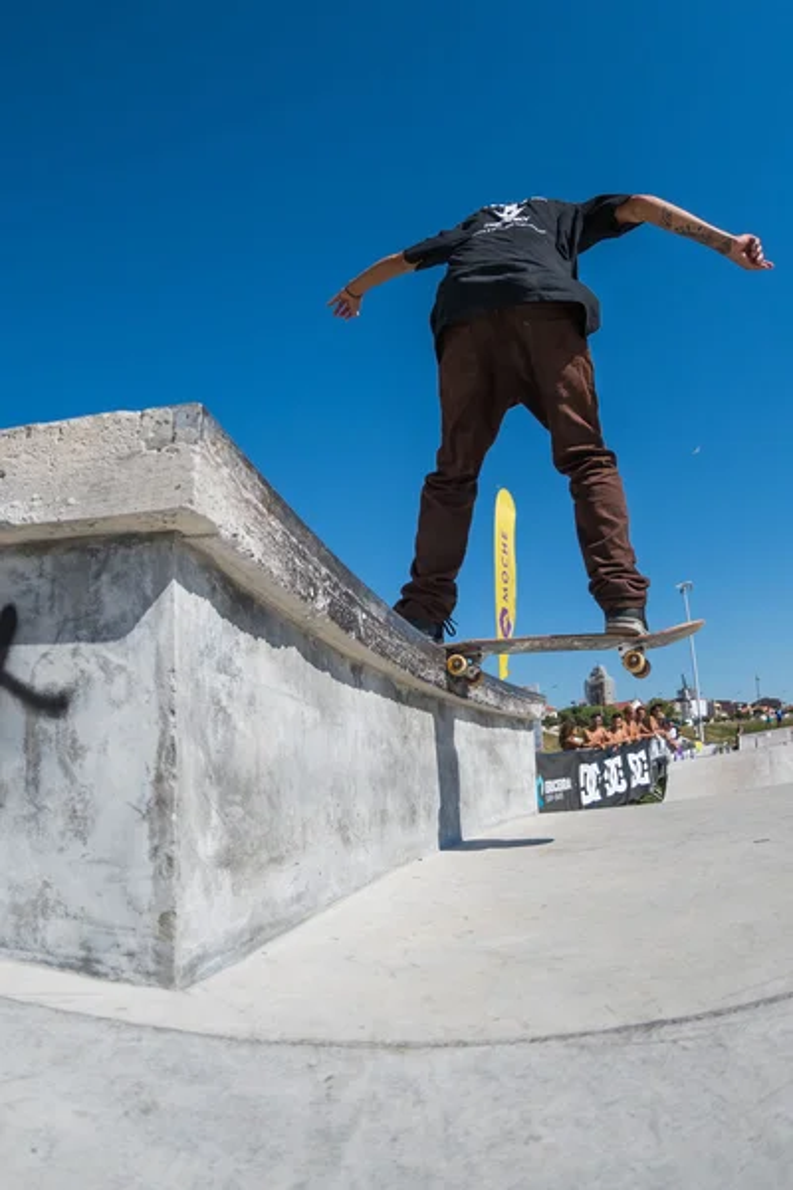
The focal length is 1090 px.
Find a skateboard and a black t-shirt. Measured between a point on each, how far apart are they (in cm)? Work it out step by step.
Skateboard: at (577, 643), depth ≈ 324.4 cm
Black t-shirt: at (518, 256), depth ≈ 310.5 cm
Gap across the image ≈ 112.6 cm
Depth gap = 324.4 - 310.5 = 13.9 cm
Distance = sqrt(gap across the image^2 + depth gap^2) = sqrt(112.6^2 + 13.9^2) = 113.5 cm
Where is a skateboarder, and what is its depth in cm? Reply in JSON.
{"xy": [528, 365], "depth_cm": 315.1}
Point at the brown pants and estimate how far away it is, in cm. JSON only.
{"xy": [472, 427], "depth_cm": 327.1}
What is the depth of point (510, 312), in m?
3.083
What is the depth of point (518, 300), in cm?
304.4
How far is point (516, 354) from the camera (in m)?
3.140
